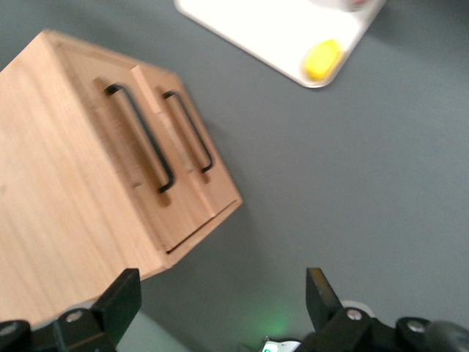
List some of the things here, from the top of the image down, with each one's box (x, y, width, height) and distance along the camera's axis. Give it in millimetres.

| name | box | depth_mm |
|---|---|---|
| white tray | [174, 0, 211, 88] | 569 |
| wooden drawer cabinet | [0, 31, 242, 292] | 348 |
| yellow block | [304, 39, 39, 42] | 526 |

